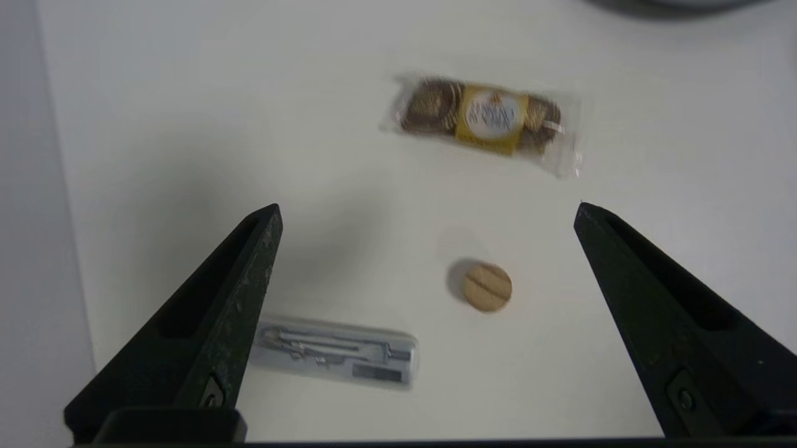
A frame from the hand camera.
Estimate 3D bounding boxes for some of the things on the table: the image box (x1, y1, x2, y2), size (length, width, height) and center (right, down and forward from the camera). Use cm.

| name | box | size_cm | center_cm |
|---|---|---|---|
| packaged chocolate snack | [390, 77, 582, 177] | [14.0, 5.8, 3.4] | [6.4, -8.0, 28.1] |
| dark round object | [519, 95, 562, 151] | [3.0, 2.3, 3.0] | [9.7, -6.7, 27.8] |
| dark round object | [401, 80, 464, 135] | [3.9, 3.3, 3.1] | [2.4, -8.1, 28.8] |

